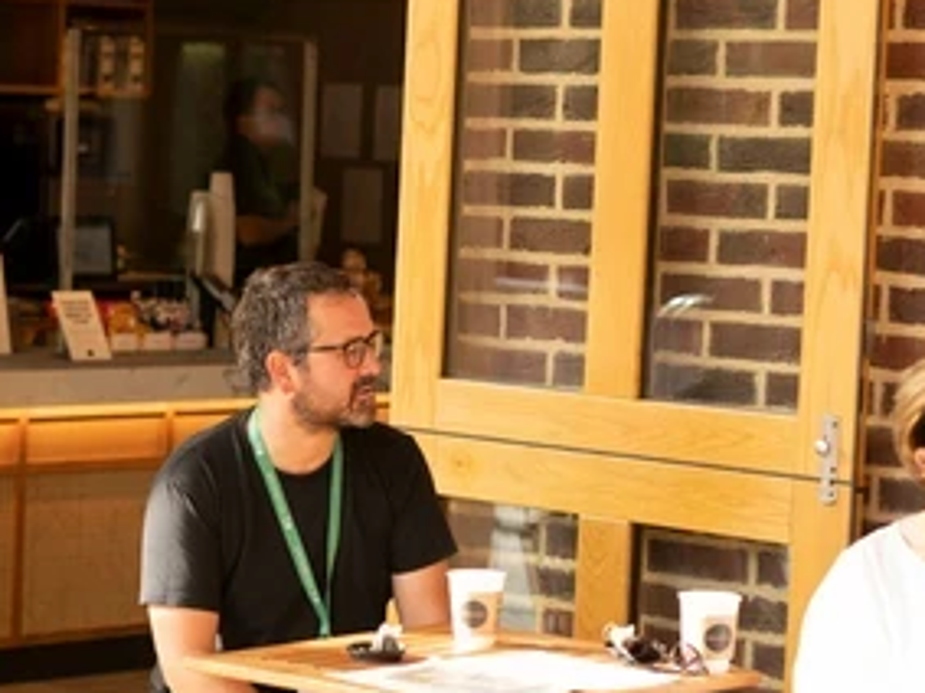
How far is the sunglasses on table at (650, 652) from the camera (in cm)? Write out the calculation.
Endpoints: (605, 628), (707, 673)
Real size ≈ 17.2 cm
Size in the image = √((707 - 605)² + (673 - 628)²) = 111 px
Focal length ≈ 3240 px
Distance = focal length · real size / size in the image = 3240 · 17.2 / 111 = 502.1 cm
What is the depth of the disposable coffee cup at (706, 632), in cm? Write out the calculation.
Endpoints: (710, 590), (710, 673)
Real size ≈ 12.9 cm
Size in the image = 673 - 590 = 83 px
Distance = focal length · real size / size in the image = 3240 · 12.9 / 83 = 503.6 cm
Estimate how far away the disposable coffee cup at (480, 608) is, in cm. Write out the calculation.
Endpoints: (477, 567), (477, 648)
Real size ≈ 12.8 cm
Size in the image = 648 - 567 = 81 px
Distance = focal length · real size / size in the image = 3240 · 12.8 / 81 = 512.0 cm
